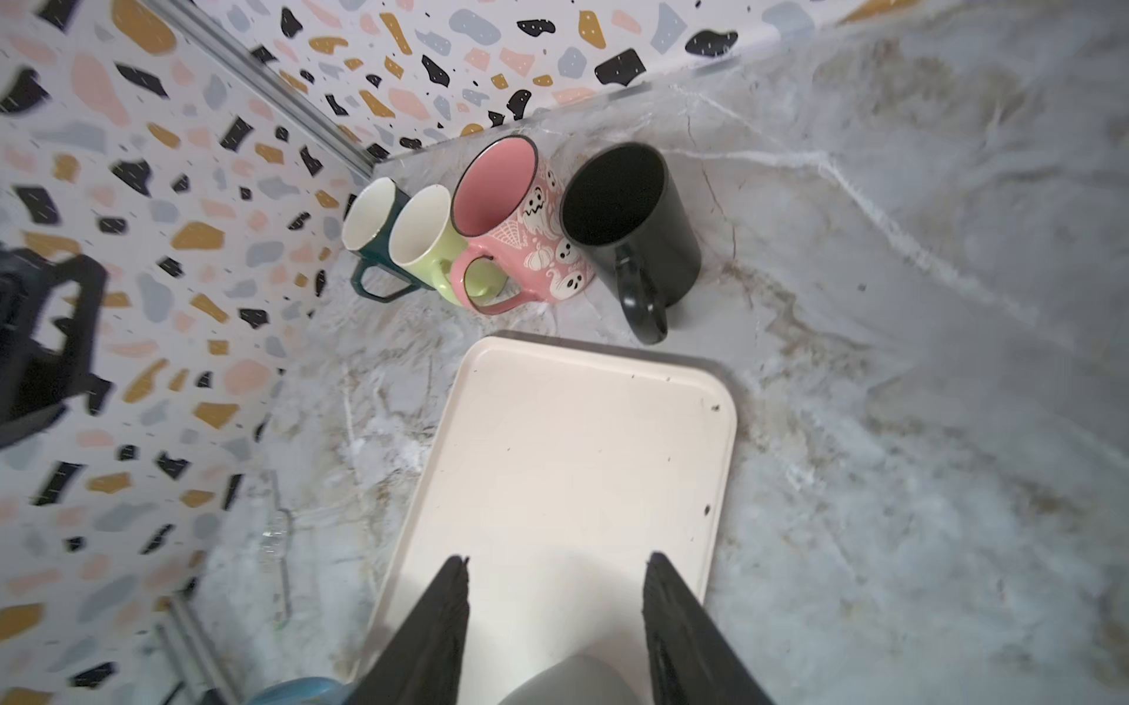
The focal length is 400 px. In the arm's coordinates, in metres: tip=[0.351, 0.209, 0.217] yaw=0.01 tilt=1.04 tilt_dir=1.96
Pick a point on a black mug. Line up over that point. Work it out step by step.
Black mug: at (656, 236)
Going straight down, the gripper lands at: (724, 563)
Error right in the image ≈ 0.008 m, ignoring height (the point only appears left of the landing spot because of the viewpoint)
Error up in the image ≈ 0.178 m
Image right, in the arm's axes = (cos(yaw), sin(yaw)) = (cos(0.01), sin(0.01)) = (1.000, 0.010)
Image up, in the arm's axes = (-sin(yaw), cos(yaw)) = (-0.010, 1.000)
Move = error right × image right + error up × image up = 0.008 × (1.000, 0.010) + 0.178 × (-0.010, 1.000) = (0.006, 0.178) m
New position = tip + move = (0.351, 0.209) + (0.006, 0.178) = (0.357, 0.387) m
Distance to move = √(0.006² + 0.178²) = 0.178 m
Lined up before moving (within 0.02 m)? 0.178 ≥ 0.02, so no
